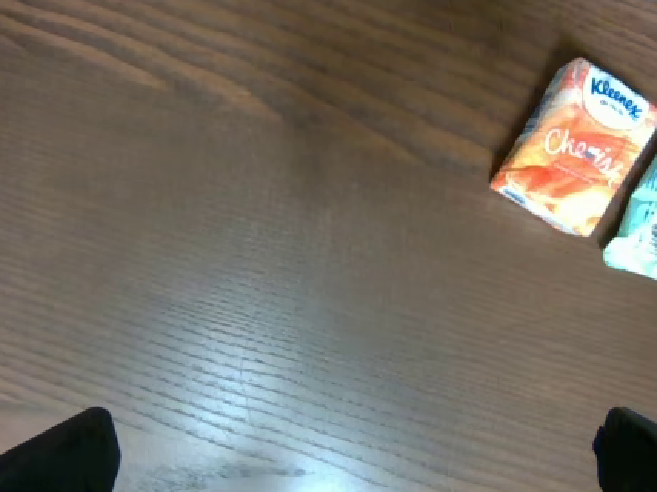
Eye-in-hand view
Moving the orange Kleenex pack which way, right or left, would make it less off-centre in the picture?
left
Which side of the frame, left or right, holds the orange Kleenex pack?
right
